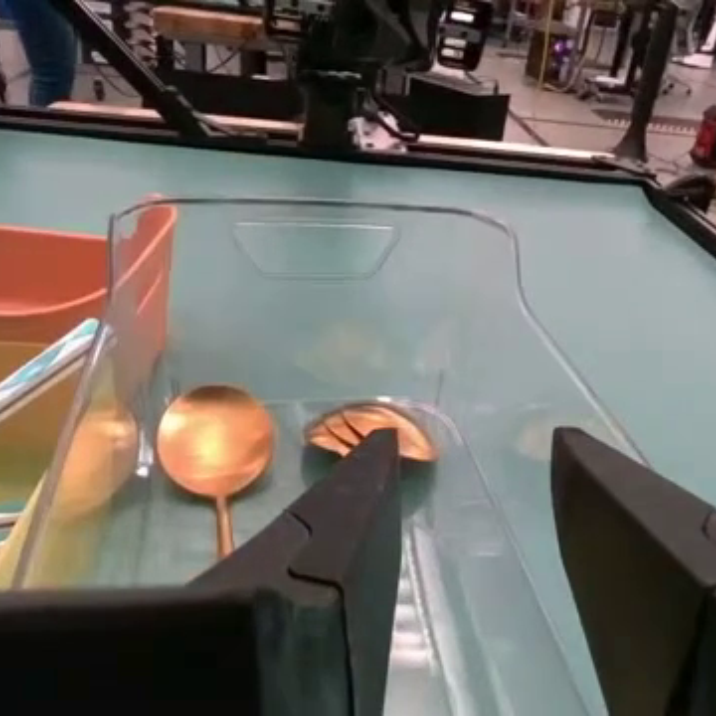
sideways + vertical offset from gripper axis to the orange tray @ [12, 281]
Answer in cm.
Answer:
It's 23.9cm to the left and 3.5cm down.
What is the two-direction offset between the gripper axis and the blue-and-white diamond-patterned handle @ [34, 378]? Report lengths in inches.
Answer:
Shift 5.6in to the left and 1.3in down.
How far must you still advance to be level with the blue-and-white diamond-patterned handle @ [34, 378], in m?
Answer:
0.118m forward.
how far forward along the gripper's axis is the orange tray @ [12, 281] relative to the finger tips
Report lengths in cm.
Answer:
Close to 27.1cm.
